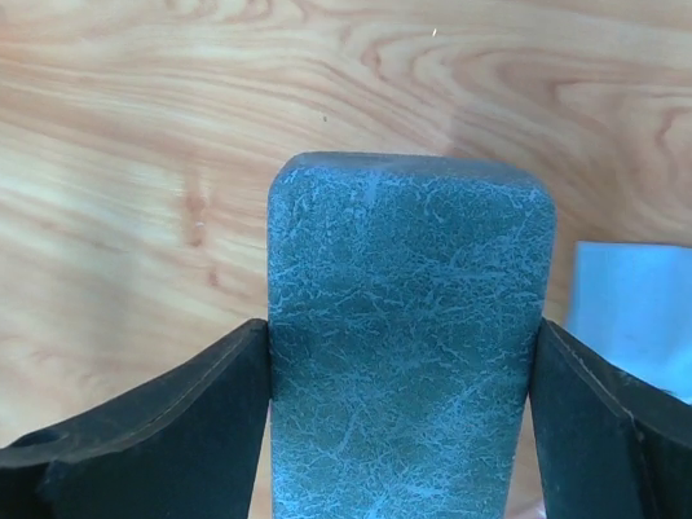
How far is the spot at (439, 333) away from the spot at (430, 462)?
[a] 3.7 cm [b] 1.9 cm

a

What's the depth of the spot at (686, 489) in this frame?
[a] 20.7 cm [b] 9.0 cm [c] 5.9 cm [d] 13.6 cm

c

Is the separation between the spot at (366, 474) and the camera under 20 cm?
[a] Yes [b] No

a

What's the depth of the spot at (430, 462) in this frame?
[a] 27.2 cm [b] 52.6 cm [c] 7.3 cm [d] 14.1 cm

d

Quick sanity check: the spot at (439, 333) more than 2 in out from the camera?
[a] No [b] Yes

b

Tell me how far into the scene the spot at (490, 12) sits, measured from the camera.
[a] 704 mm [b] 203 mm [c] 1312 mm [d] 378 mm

b

